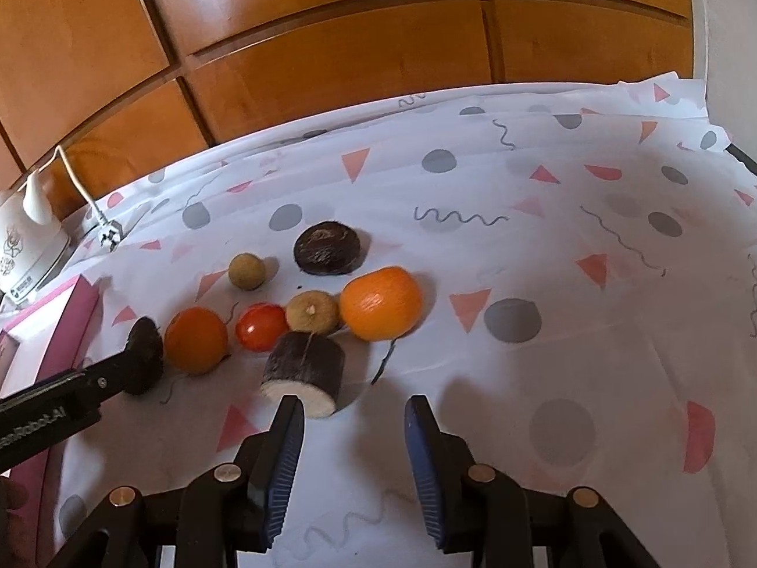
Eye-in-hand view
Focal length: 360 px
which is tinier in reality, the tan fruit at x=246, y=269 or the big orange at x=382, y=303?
the tan fruit

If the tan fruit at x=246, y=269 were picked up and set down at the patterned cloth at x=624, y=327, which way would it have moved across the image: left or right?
right

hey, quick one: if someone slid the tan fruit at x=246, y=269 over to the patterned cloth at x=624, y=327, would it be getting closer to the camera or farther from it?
closer

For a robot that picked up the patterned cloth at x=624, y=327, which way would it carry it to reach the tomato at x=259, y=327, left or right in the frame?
left

